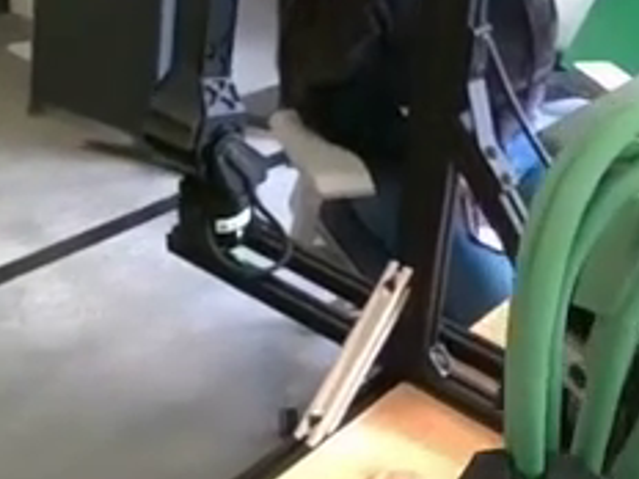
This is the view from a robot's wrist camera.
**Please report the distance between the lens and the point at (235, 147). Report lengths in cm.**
around 80.8 cm

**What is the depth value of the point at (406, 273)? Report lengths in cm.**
around 67.8 cm

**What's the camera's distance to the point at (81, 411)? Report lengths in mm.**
around 1934 mm

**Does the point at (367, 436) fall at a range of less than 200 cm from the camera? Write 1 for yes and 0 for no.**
1

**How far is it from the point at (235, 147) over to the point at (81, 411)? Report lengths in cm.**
around 128.1 cm

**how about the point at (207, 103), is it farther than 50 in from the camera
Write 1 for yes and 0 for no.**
0

